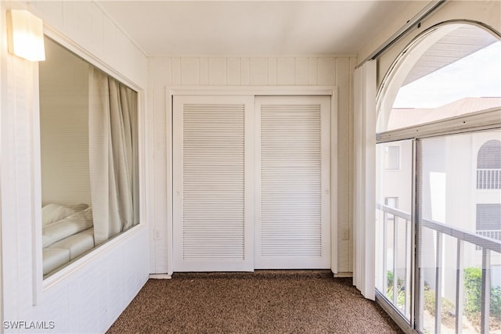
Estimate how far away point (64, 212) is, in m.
1.529
